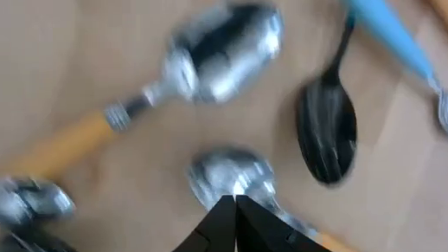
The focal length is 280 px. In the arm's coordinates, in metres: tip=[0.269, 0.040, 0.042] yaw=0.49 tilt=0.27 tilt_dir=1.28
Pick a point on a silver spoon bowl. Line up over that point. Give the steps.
Silver spoon bowl: pixel (226, 177)
Where the gripper would land: (216, 184)
Error right in the image ≈ 0.005 m
Error up in the image ≈ 0.003 m
Image right, in the arm's axes = (cos(yaw), sin(yaw)) = (cos(0.49), sin(0.49)) = (0.882, 0.471)
Image up, in the arm's axes = (-sin(yaw), cos(yaw)) = (-0.471, 0.882)
Move = error right × image right + error up × image up = 0.005 × (0.882, 0.471) + 0.003 × (-0.471, 0.882) = (0.003, 0.005) m
New position = tip + move = (0.269, 0.040) + (0.003, 0.005) = (0.272, 0.045) m
Distance to move = √(0.003² + 0.005²) = 0.006 m
Lined up before moving (within 0.02 m)? 0.006 < 0.02, so yes
